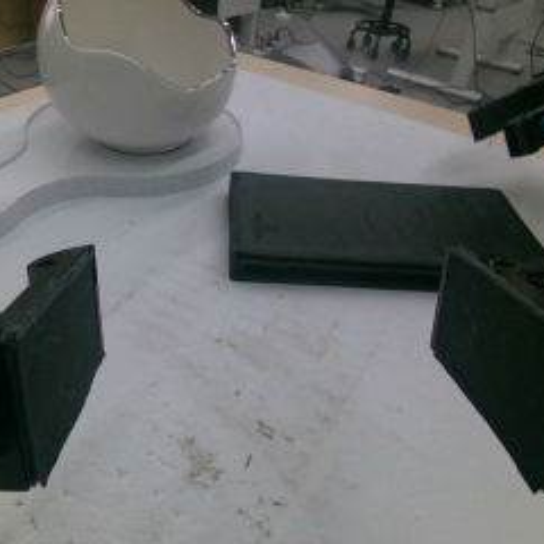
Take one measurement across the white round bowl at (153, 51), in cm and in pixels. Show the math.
True span ≈ 12.2 cm
Opposite edges: (44, 77), (232, 77)
Span in the image = 232 - 44 = 188 px
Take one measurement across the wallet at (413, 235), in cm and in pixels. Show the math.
True span ≈ 18.5 cm
Opposite edges: (230, 225), (540, 242)
Span in the image = √((540 - 230)² + (242 - 225)²) = 310 px
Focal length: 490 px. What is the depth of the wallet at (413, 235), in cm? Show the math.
Depth = focal length × true span / span in the image = 490 × 18.5 / 310 = 29.2 cm
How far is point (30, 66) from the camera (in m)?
2.377
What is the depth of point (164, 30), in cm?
38.2
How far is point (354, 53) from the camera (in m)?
2.982
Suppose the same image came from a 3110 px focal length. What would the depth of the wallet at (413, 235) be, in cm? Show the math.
Depth = focal length × true span / span in the image = 3110 × 18.5 / 310 = 185.6 cm
